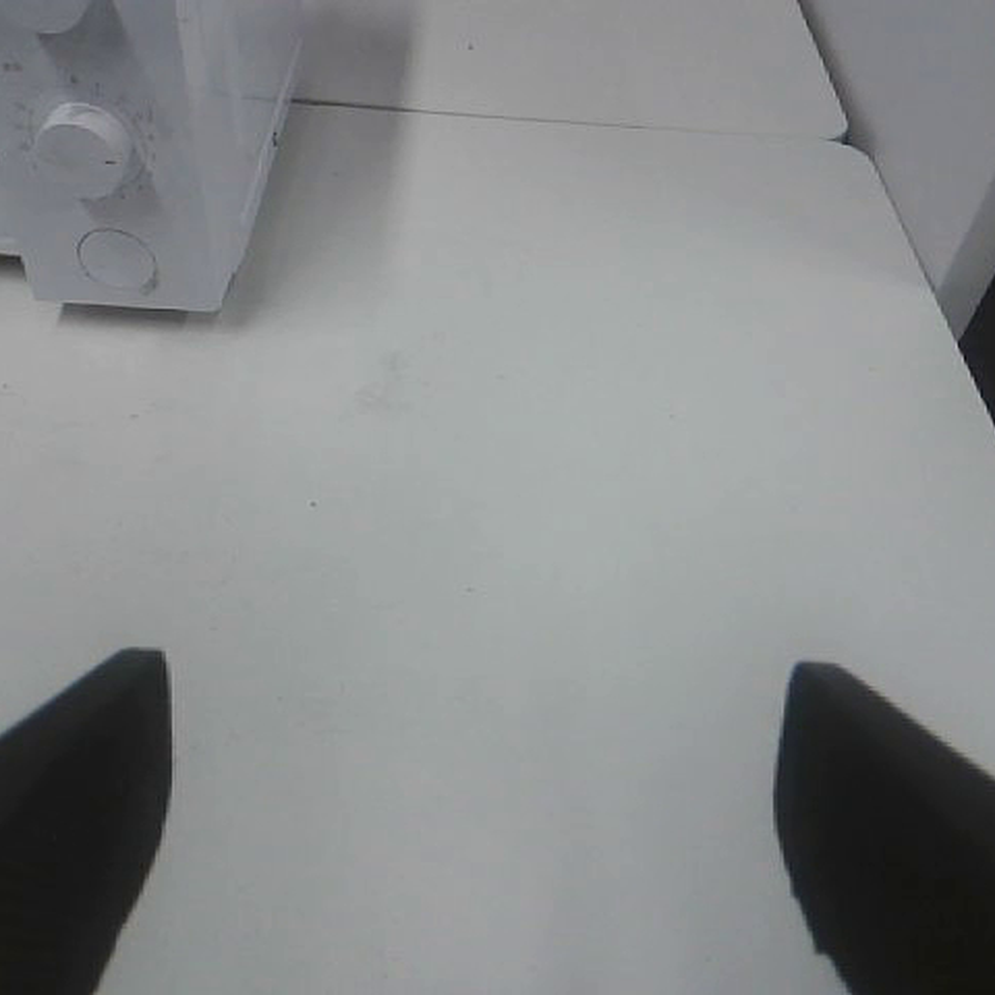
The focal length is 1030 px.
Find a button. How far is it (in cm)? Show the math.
Pixel: (117, 258)
Opposite edges: (79, 260), (154, 260)
Size in pixels = 154 − 79 = 75 px
Real size ≈ 3.6 cm
Depth = focal length × real size / size in pixels = 1030 × 3.6 / 75 = 49.4 cm
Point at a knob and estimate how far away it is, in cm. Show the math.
Pixel: (83, 150)
Opposite edges: (60, 189), (110, 115)
Size in pixels = √((110 − 60)² + (189 − 115)²) = 89 px
Real size ≈ 4.0 cm
Depth = focal length × real size / size in pixels = 1030 × 4.0 / 89 = 46.3 cm
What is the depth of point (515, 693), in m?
0.40
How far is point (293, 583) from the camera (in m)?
0.43
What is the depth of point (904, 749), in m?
0.10
